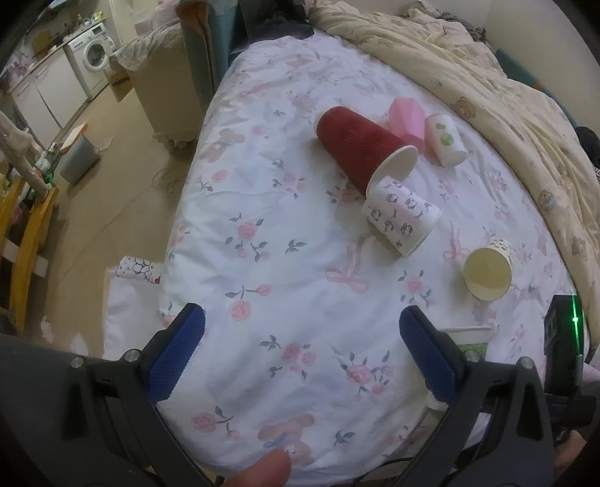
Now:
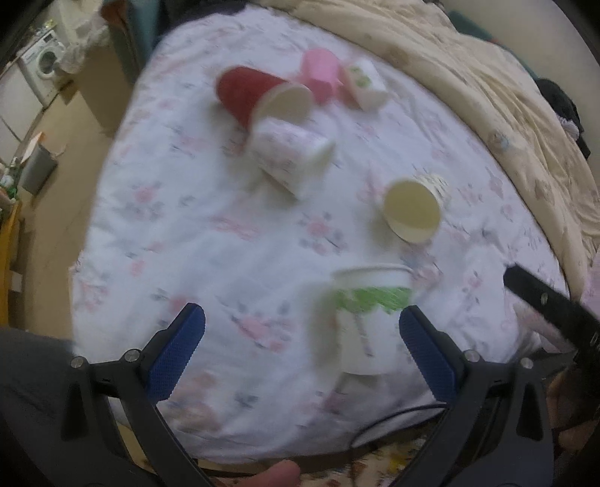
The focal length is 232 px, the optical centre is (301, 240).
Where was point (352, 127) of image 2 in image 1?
[437, 185]
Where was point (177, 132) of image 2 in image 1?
[276, 164]
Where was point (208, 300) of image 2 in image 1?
[323, 349]
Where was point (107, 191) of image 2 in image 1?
[198, 219]
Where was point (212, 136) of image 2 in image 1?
[315, 178]
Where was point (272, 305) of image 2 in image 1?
[377, 353]
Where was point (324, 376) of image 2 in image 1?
[410, 413]
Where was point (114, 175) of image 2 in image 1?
[207, 201]
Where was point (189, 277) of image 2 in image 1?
[302, 325]
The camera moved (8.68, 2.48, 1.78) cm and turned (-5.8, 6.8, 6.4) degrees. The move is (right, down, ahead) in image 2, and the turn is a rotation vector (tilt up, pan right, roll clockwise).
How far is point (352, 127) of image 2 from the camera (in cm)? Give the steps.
Match in image 1: (437, 185)
Lens distortion: too large to triangulate
Depth ~ 30.0 cm
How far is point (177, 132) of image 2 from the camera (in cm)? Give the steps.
Match in image 1: (276, 164)
Lens distortion: too large to triangulate
Depth ~ 24.5 cm
